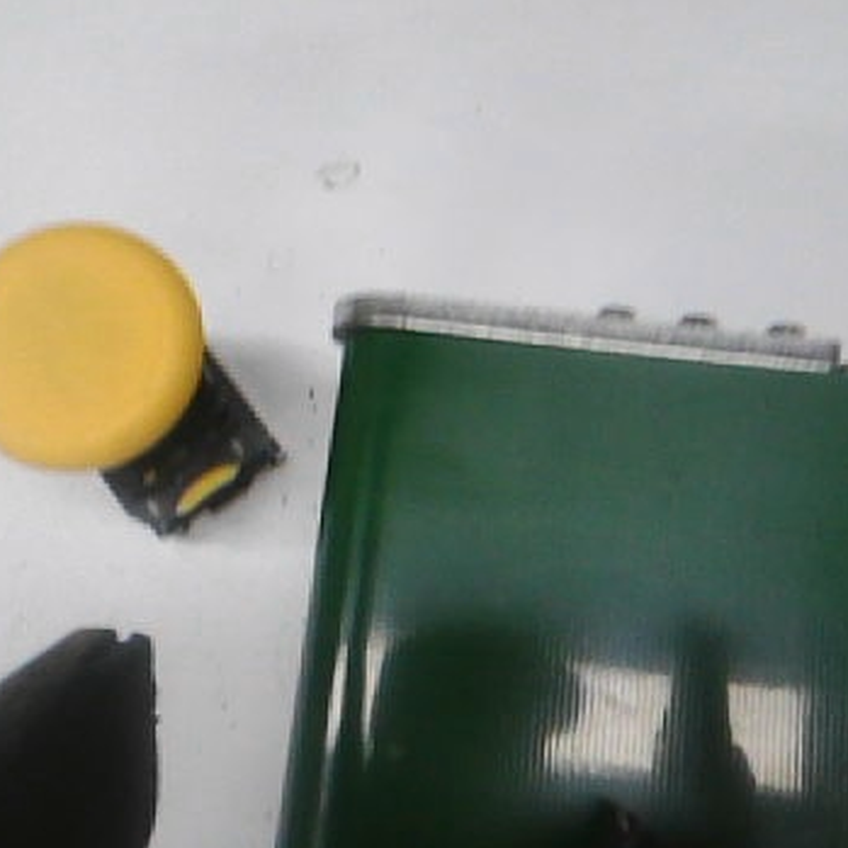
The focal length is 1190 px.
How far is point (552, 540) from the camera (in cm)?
18.5
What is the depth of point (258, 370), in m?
0.26
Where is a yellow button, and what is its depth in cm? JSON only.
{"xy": [78, 334], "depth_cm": 18.3}
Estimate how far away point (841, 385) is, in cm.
19.0
